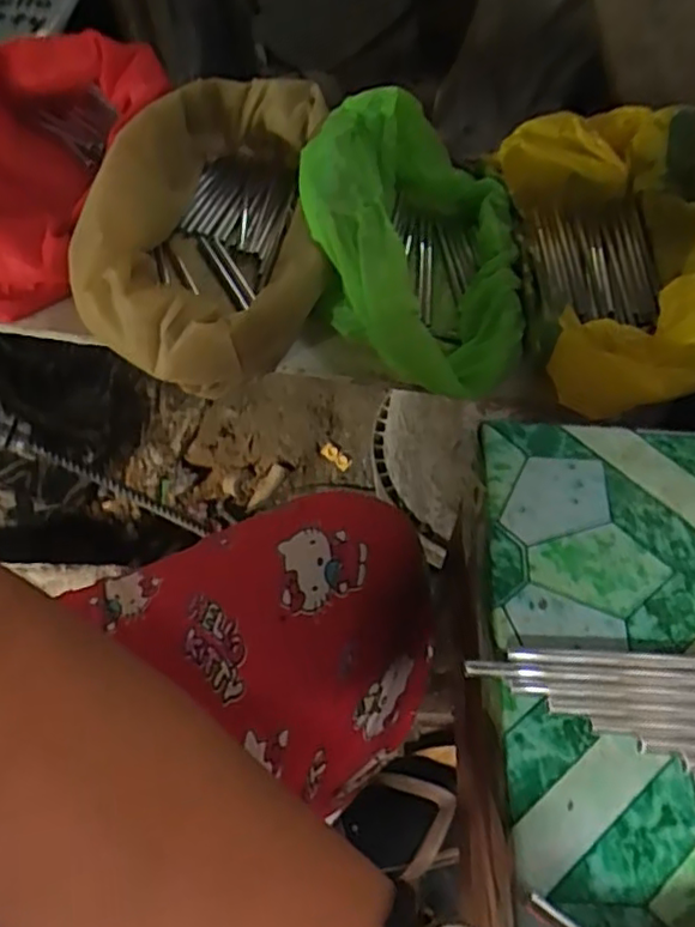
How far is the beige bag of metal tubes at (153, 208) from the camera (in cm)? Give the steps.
Endpoints: (199, 80), (199, 396)
Physical size ≈ 24.8 cm
Apparent size = 396 − 80 = 316 px
Focal length ≈ 730 px
Depth = focal length × physical size ÷ apparent size = 730 × 24.8 ÷ 316 = 57.3 cm
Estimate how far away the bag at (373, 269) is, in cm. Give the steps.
Endpoints: (377, 88), (454, 398)
Physical size ≈ 24.9 cm
Apparent size = √((454 − 377)² + (398 − 88)²) = 319 px
Depth = focal length × physical size ÷ apparent size = 730 × 24.9 ÷ 319 = 57.0 cm
